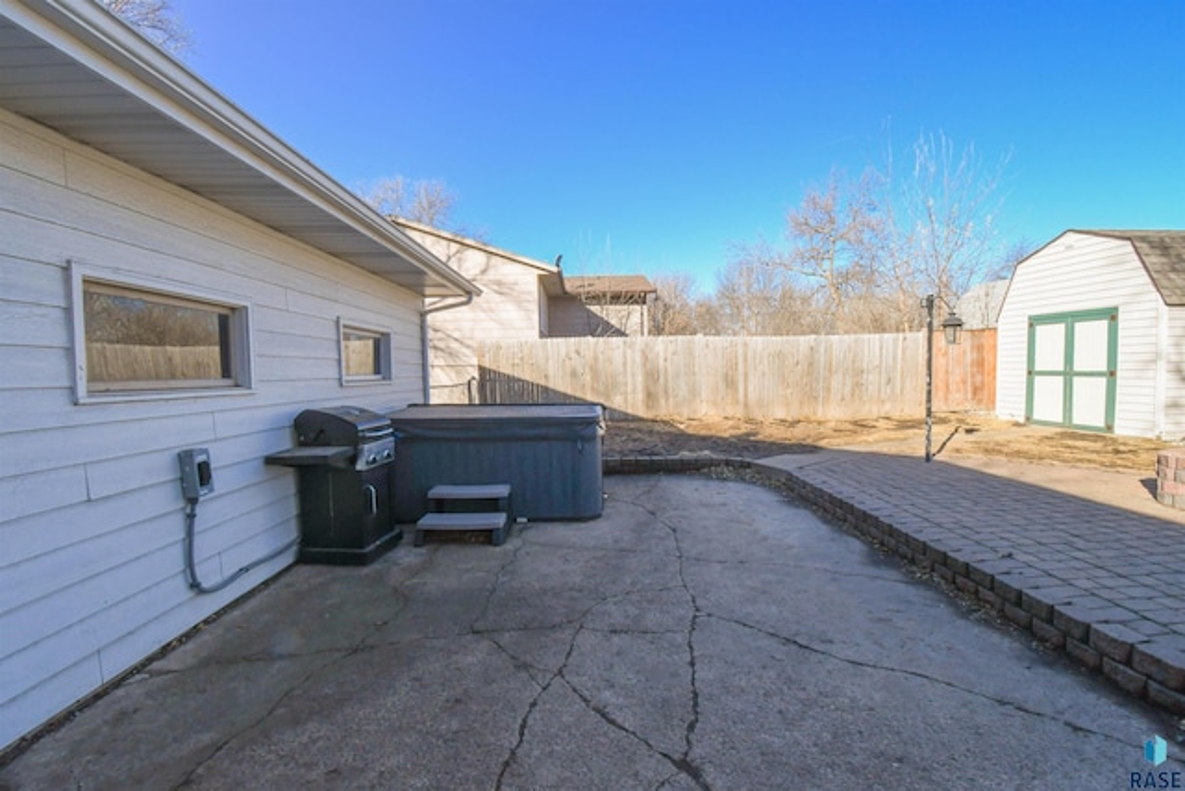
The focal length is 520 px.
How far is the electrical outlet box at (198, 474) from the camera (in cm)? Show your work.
Edge pixels: (191, 448), (197, 500)
Actual size: about 29.7 cm
Size in the image = sqrt((197 - 191)^2 + (500 - 448)^2) = 52 px
Depth = focal length * actual size / size in the image = 520 * 29.7 / 52 = 297.0 cm
